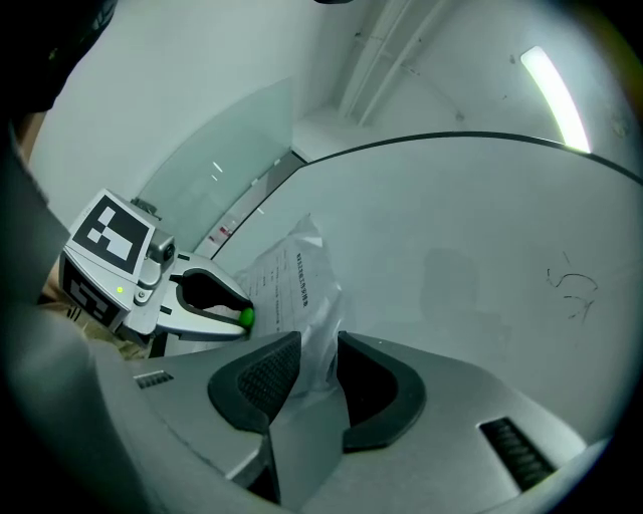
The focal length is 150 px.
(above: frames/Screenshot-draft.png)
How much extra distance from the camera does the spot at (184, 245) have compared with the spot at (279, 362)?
about 105.0 cm
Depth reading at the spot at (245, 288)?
about 22.2 cm
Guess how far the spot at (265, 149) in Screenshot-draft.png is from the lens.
about 123.2 cm
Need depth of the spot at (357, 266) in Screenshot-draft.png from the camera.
about 13.5 cm
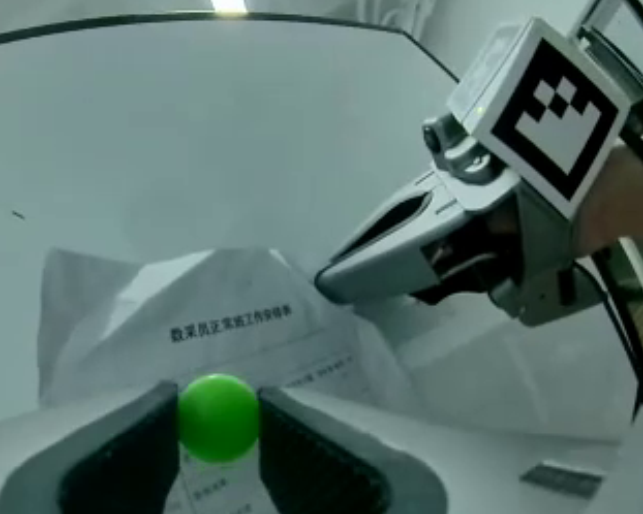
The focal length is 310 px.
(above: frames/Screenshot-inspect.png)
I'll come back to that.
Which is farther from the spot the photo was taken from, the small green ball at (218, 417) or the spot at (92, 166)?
the spot at (92, 166)
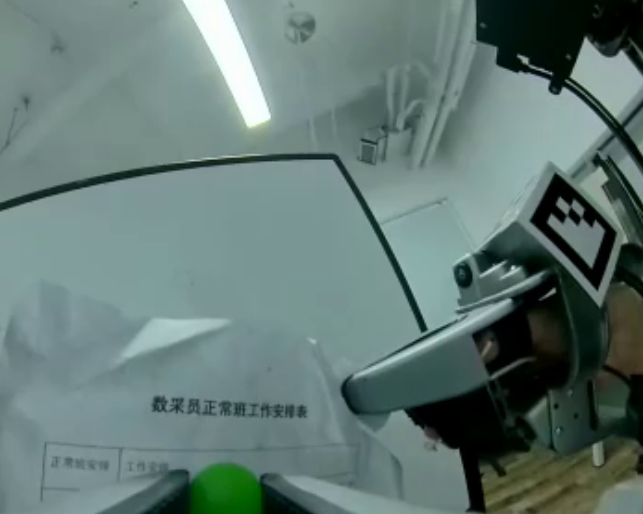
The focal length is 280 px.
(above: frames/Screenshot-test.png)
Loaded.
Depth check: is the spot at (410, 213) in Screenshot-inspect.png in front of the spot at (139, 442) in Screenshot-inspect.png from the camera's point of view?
no
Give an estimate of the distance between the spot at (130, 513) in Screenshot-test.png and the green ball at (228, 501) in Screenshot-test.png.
about 4.6 cm
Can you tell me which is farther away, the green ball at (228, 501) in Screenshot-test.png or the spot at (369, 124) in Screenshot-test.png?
the spot at (369, 124) in Screenshot-test.png
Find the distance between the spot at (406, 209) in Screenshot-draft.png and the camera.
about 14.3 cm
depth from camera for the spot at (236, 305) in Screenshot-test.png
about 42.6 cm
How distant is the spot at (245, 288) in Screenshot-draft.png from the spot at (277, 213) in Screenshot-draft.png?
about 21.9 cm
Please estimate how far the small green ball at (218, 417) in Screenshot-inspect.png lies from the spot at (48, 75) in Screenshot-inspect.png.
about 30.5 cm
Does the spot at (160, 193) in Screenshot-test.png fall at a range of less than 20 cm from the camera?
no
